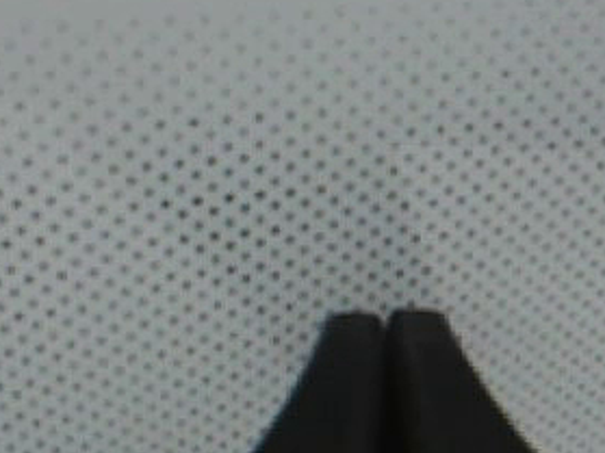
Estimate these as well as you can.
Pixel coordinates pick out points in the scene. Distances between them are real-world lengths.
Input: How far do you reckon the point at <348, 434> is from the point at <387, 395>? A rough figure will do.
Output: About 1 centimetre, straight-line.
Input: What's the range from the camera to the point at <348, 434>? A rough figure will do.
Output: Close to 9 centimetres.
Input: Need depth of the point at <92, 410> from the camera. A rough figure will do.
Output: About 14 centimetres.
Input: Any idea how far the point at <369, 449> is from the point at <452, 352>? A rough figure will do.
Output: It comes to 2 centimetres.
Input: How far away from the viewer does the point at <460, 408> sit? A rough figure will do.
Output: About 10 centimetres.
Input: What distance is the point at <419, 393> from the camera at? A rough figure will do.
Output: Roughly 10 centimetres.
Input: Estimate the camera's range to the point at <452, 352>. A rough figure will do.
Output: That's 11 centimetres.
